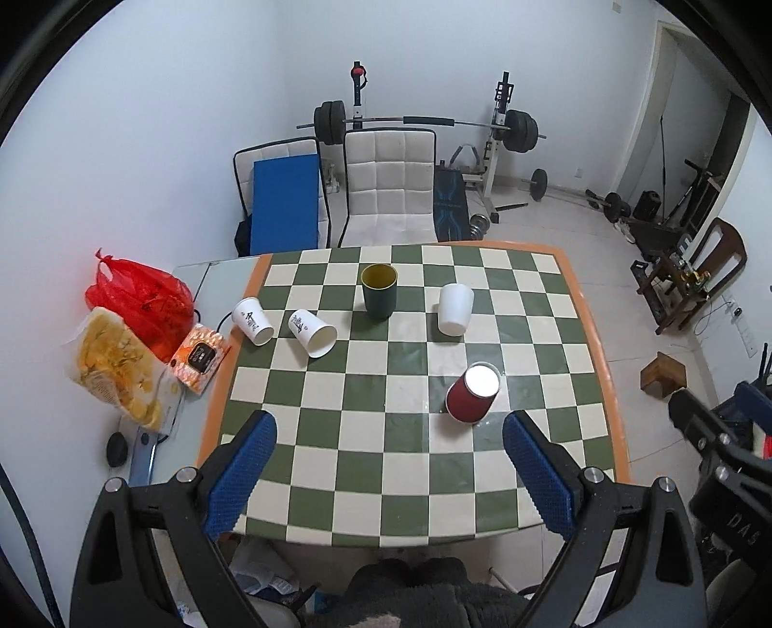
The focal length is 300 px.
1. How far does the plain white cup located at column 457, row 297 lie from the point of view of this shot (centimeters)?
Approximately 58.8 centimeters.
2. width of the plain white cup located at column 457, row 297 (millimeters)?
About 67 millimeters, judging by the image.
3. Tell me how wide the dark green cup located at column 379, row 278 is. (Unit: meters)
Somewhere near 0.064 meters.
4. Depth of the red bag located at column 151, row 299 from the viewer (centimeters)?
Approximately 51.4 centimeters.
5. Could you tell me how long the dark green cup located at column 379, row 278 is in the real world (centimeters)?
11.7 centimeters end to end.
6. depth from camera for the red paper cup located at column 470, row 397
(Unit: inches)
Roughly 17.7 inches.
